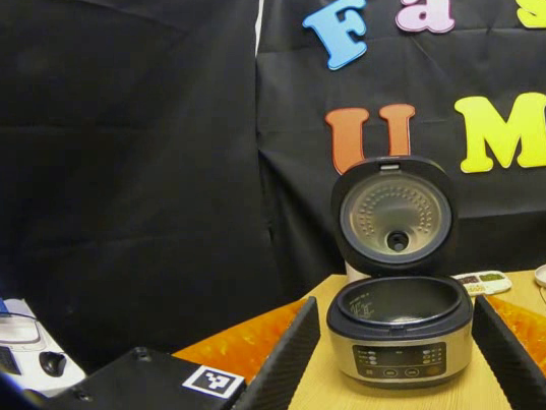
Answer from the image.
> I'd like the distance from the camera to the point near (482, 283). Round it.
Close to 0.68 m.
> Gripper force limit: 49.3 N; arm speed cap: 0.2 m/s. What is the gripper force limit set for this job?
49.3 N
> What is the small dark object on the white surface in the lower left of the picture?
It looks like a black computer mouse.
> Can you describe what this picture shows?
An open rice cooker sits on a light wooden table between two dark gripper fingers, in front of a black cloth backdrop with colorful letters on it.
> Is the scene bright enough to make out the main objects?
Yes, the lighting is good enough to see the main objects clearly.
